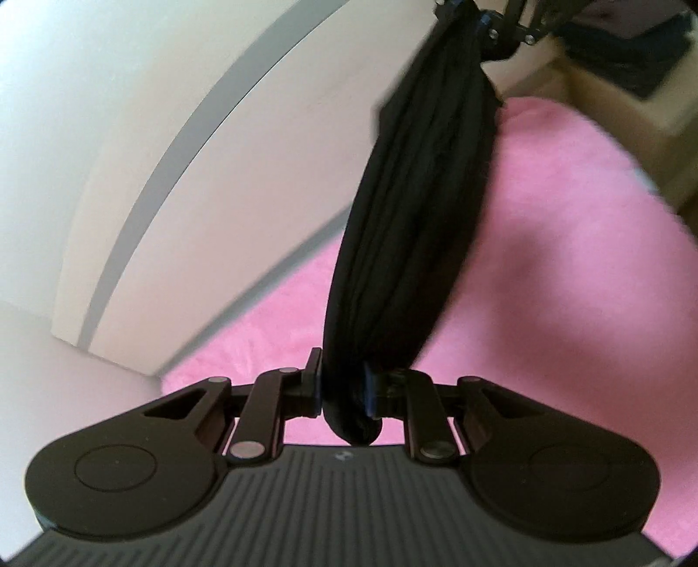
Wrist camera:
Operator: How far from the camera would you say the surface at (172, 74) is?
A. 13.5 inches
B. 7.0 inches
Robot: A
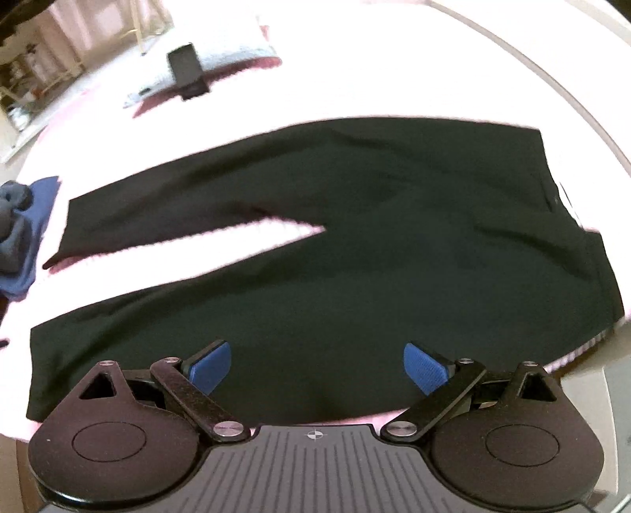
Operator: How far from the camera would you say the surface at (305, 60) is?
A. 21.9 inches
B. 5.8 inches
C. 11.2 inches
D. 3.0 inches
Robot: A
